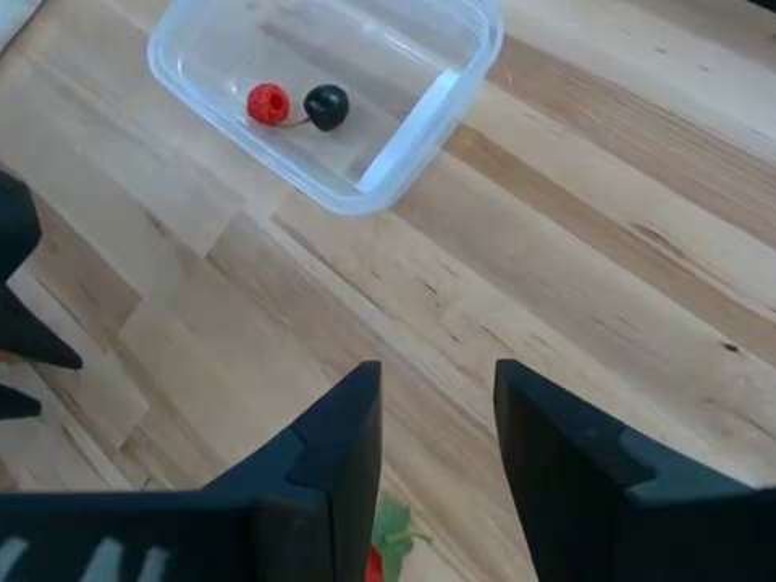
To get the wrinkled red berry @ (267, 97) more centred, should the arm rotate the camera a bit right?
no
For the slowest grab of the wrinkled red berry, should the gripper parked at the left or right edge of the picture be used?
right
